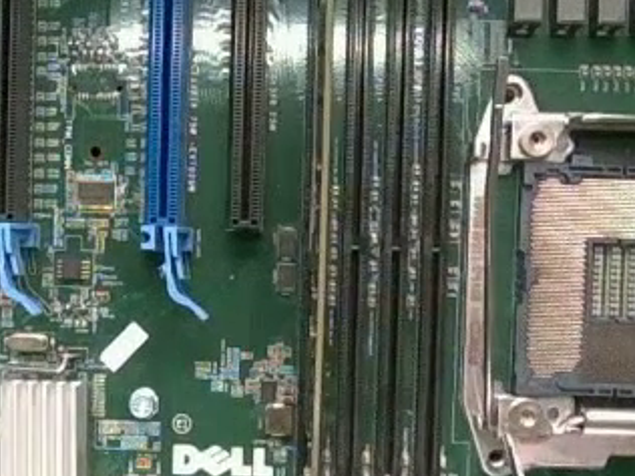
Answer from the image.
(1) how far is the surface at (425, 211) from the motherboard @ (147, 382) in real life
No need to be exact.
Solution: It comes to 8 cm.
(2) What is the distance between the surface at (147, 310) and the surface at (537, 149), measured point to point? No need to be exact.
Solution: ~11 cm
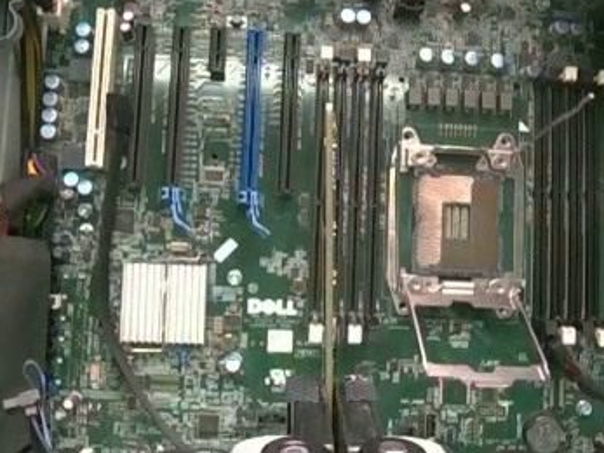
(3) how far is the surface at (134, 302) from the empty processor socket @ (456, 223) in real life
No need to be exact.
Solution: It comes to 18 cm.
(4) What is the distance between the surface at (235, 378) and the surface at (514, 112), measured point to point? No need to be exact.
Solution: ~21 cm
